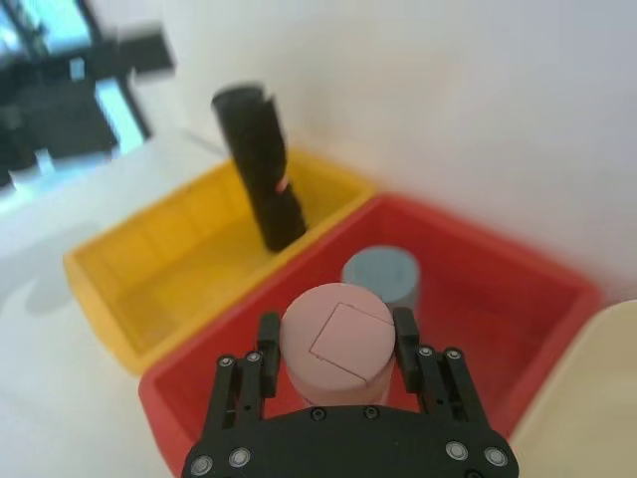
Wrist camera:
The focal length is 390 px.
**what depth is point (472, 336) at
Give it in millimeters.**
Somewhere near 301 millimeters.

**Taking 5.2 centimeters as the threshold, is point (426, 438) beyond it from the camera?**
yes

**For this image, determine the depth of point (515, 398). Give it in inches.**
It's 7.7 inches away.

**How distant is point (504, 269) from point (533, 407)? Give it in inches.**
That's roughly 4.3 inches.

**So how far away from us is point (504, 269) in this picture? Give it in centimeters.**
Around 27.7 centimeters.

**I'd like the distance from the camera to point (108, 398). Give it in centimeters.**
Close to 32.1 centimeters.

